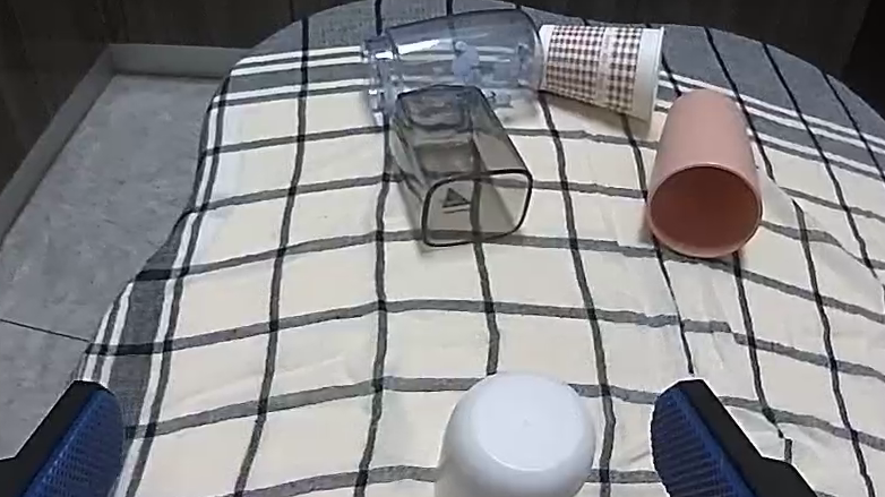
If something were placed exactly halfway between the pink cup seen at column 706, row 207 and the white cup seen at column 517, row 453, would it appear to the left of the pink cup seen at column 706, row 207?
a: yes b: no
a: yes

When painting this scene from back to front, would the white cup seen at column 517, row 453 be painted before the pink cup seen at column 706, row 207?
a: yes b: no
b: no

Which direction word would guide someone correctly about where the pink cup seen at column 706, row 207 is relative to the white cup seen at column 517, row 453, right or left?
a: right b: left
a: right

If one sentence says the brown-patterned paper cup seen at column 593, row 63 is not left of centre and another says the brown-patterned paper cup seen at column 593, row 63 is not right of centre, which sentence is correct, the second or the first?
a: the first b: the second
a: the first

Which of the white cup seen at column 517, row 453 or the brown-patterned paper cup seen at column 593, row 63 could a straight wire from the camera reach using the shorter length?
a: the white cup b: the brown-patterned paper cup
a: the white cup

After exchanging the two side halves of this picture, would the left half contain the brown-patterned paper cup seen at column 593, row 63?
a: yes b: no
a: yes

